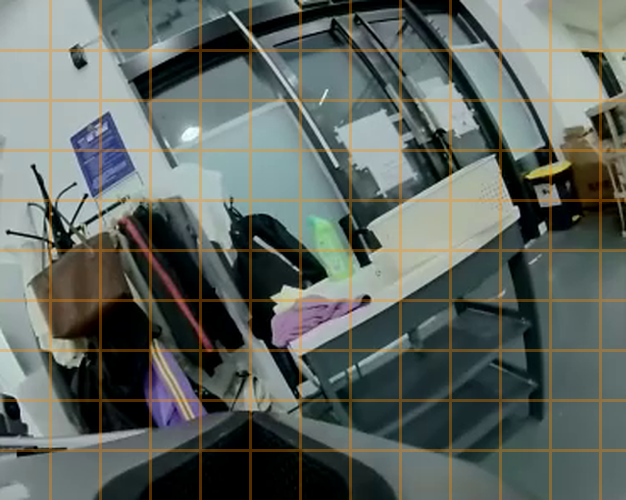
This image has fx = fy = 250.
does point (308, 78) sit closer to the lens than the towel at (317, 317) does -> No.
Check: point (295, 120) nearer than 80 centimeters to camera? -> No.
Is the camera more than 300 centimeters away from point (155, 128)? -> No.
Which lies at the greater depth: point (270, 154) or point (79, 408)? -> point (270, 154)
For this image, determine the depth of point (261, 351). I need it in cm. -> 133
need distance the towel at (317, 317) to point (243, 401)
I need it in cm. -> 71
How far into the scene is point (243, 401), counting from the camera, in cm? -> 95
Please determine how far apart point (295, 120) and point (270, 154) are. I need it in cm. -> 32
